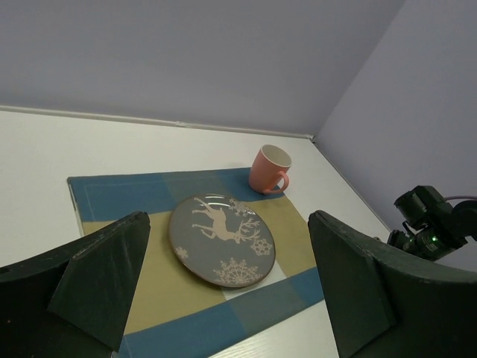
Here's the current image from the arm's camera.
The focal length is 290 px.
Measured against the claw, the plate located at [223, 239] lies left.
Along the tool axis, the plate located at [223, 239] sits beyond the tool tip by 7.3 in.
